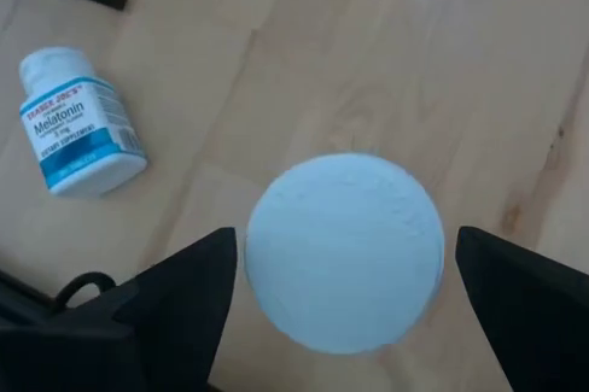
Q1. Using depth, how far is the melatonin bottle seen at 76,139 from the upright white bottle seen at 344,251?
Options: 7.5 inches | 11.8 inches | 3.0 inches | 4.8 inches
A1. 7.5 inches

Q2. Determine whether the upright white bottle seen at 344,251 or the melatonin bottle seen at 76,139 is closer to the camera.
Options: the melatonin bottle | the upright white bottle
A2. the upright white bottle

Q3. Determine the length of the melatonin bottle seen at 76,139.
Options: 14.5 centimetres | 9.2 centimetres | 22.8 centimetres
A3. 9.2 centimetres

